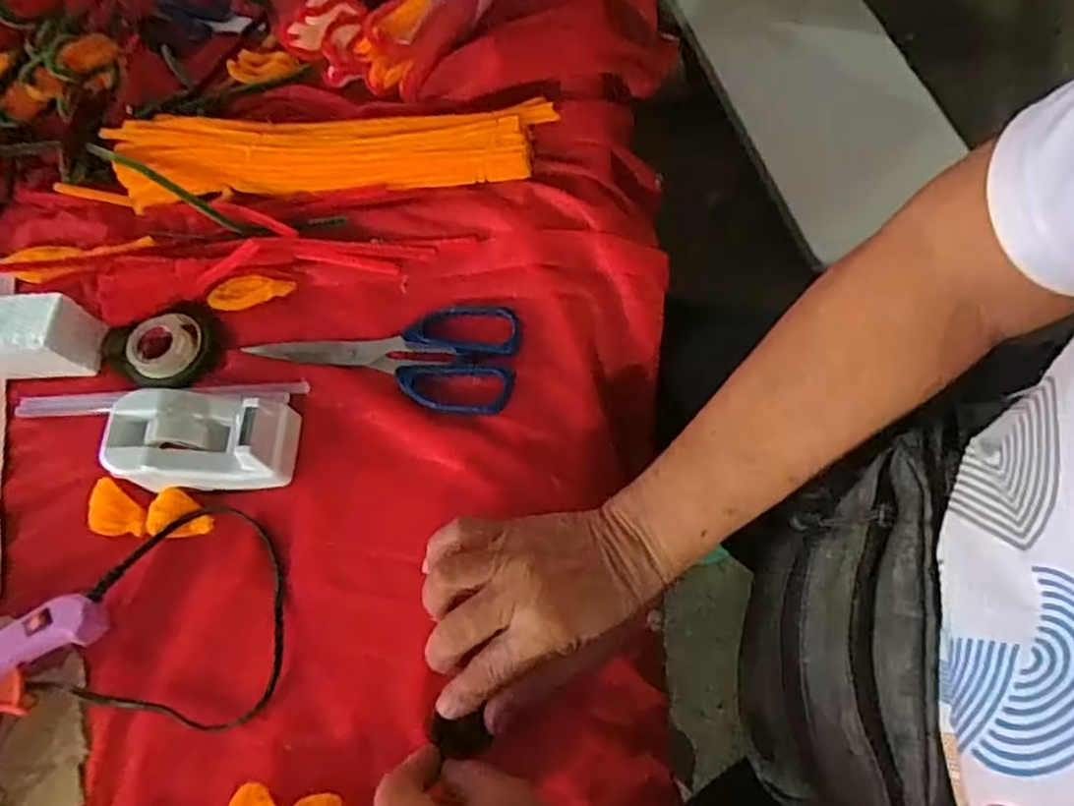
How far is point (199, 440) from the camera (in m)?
0.407
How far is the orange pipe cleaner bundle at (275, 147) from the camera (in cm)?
50.5
